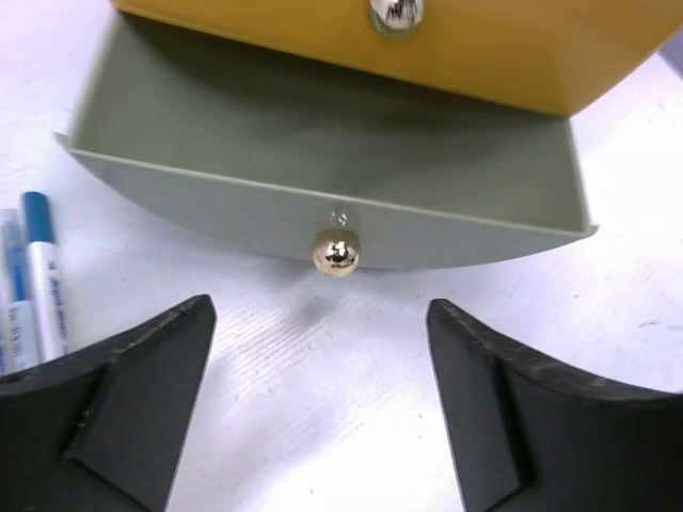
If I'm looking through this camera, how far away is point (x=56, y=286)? roughly 0.213m
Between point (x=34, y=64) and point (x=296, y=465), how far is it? roughly 0.286m
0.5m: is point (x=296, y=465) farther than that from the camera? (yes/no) no
